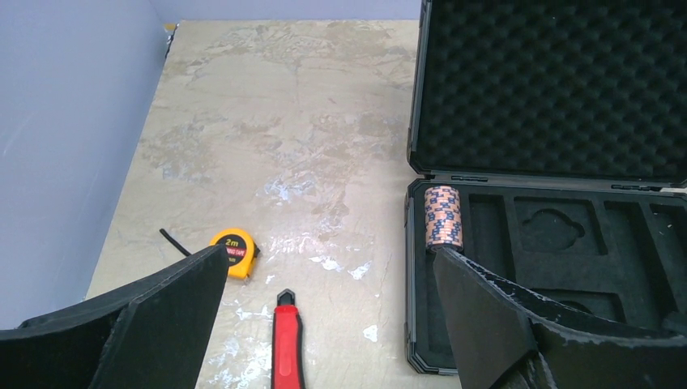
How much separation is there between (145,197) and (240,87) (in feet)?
0.724

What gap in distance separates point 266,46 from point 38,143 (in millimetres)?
356

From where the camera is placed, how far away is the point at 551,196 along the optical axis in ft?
1.332

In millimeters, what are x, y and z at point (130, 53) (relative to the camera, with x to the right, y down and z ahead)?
(-336, -219, 533)

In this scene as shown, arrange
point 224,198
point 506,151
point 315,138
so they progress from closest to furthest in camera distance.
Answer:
point 506,151
point 224,198
point 315,138

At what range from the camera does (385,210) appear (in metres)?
0.457

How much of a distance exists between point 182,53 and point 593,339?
0.680 metres

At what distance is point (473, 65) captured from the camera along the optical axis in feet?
1.286

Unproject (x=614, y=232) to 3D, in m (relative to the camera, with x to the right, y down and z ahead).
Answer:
(0.312, 0.042, 0.404)

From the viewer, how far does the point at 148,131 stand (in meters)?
0.519

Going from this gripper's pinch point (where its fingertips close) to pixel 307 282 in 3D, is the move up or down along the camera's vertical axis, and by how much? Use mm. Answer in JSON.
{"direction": "down", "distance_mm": 78}

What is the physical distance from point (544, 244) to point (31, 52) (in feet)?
1.984

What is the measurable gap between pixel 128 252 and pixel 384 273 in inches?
12.63

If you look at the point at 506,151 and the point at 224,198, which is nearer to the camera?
the point at 506,151

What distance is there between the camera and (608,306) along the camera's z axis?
357 mm

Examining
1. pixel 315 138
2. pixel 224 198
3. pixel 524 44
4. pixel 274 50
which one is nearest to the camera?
pixel 524 44

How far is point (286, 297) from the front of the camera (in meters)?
0.403

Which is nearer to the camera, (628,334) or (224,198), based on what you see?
(628,334)

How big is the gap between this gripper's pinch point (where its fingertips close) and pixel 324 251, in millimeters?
289

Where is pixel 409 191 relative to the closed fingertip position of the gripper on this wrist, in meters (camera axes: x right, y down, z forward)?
(0.080, -0.030, 0.262)

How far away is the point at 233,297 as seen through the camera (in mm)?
410

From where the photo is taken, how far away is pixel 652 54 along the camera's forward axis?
0.376 m

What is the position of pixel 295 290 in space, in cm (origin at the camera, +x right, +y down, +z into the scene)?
(-6.2, 11.2, 41.2)

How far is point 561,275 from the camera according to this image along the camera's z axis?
0.362 m

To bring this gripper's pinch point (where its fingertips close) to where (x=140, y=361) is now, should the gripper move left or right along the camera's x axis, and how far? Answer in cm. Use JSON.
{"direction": "left", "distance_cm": 4.4}

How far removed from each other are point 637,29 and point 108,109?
2.151 ft

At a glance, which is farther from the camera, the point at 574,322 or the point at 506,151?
the point at 506,151
